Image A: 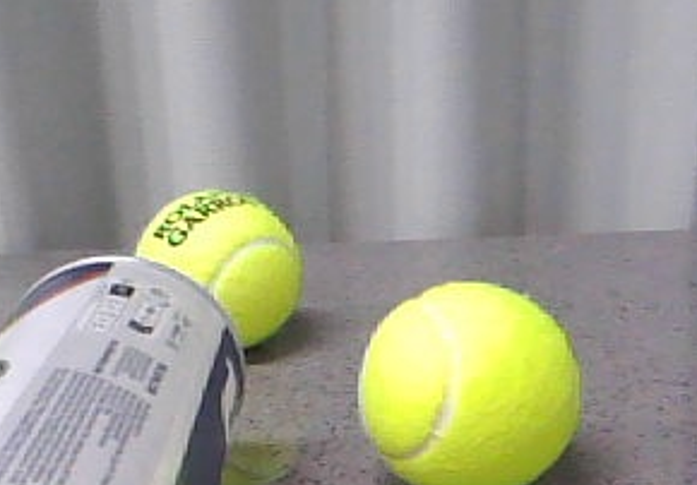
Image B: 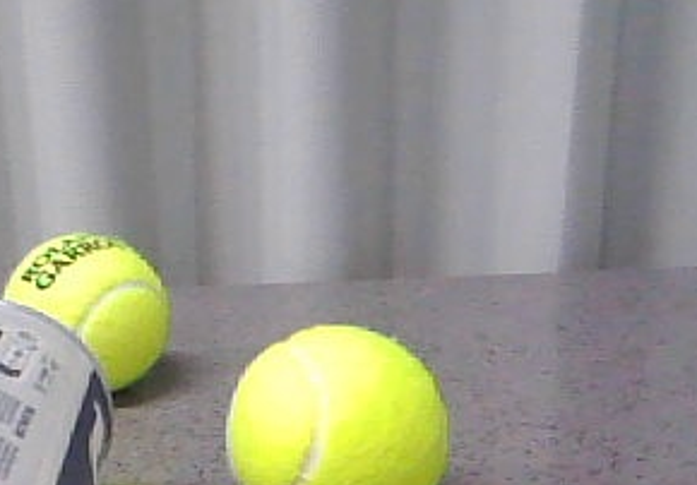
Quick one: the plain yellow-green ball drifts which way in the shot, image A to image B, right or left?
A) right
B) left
B) left
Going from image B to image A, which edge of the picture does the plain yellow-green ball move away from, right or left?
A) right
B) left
B) left
